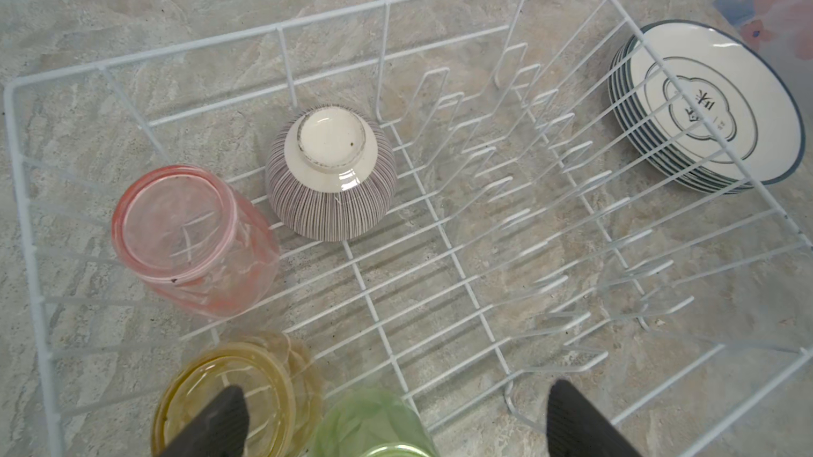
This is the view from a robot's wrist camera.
Relative to the gripper's fingertips, the more distant of the bowl @ (332, 179) and the dish rack @ (543, 264) is the dish rack.
Left/right direction to push the pink tumbler to the dish rack @ (543, 264): right.
the dish rack @ (543, 264) is the destination; in depth from the camera, the pink tumbler goes farther
